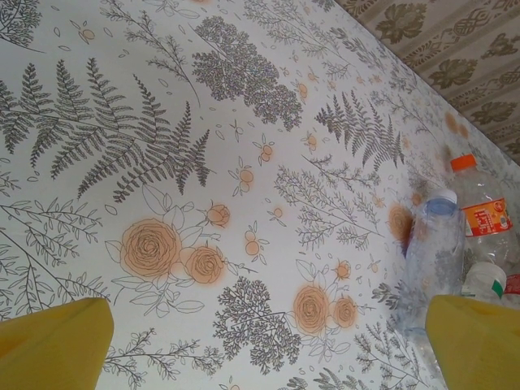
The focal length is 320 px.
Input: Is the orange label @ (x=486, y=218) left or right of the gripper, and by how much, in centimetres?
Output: Right 29.7 cm
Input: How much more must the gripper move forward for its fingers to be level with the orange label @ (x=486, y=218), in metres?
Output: About 0.296 m
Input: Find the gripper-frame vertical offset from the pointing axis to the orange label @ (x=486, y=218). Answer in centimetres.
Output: Down 14.0 cm
